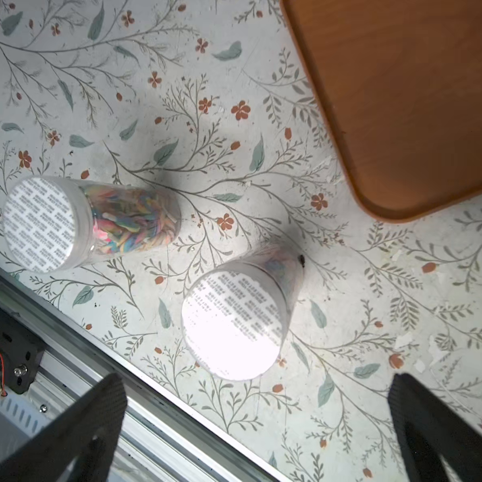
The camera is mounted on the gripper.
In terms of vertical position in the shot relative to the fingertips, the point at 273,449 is further down.
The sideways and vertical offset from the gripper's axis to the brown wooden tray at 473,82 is 156 millimetres right and 93 millimetres up.
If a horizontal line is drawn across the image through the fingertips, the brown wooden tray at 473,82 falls above it.
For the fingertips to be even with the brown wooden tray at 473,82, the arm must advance 166 millimetres.
